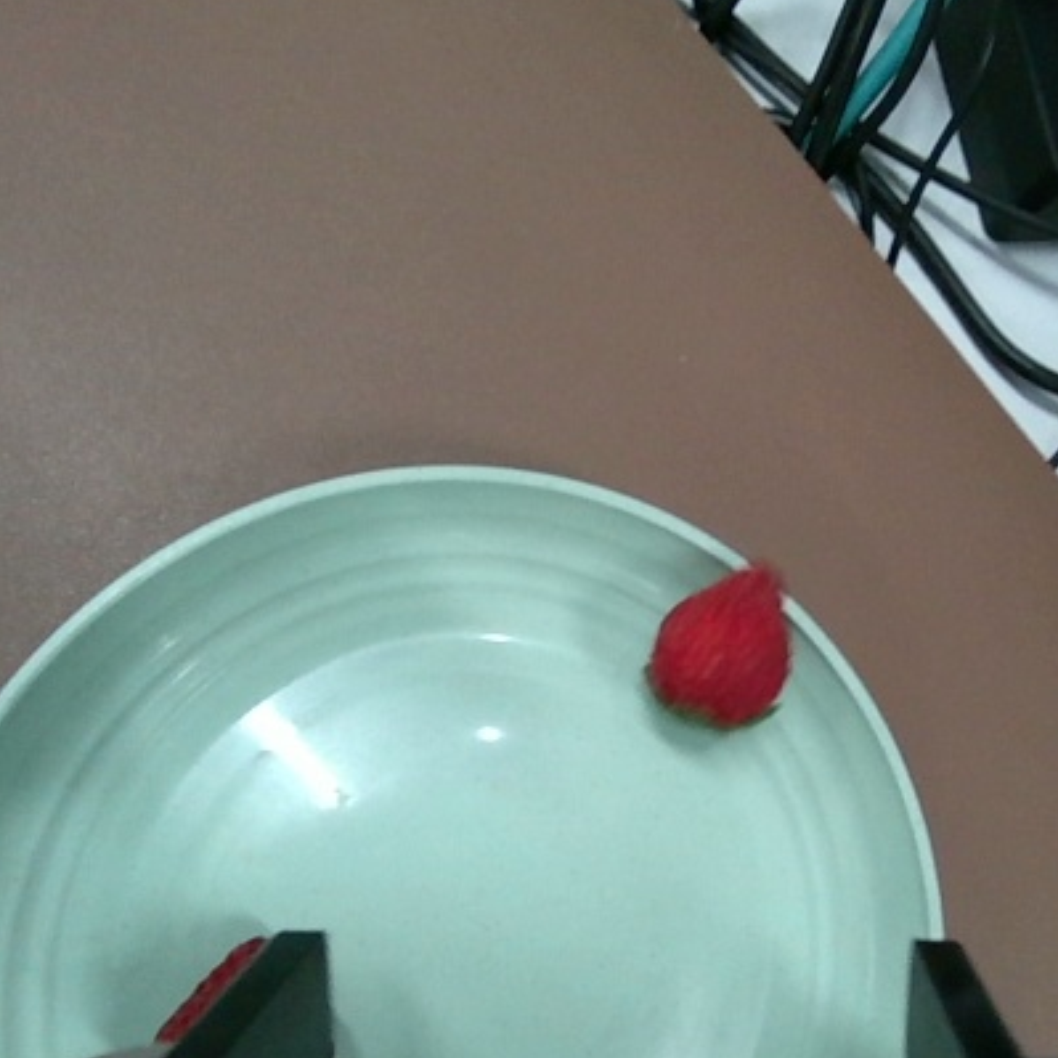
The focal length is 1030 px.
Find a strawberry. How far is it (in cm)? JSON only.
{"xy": [719, 653], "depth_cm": 22.0}
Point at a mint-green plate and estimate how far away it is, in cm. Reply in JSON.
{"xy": [361, 714], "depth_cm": 21.8}
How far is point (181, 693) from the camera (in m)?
0.204
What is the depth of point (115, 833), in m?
0.197
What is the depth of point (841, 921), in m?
0.233
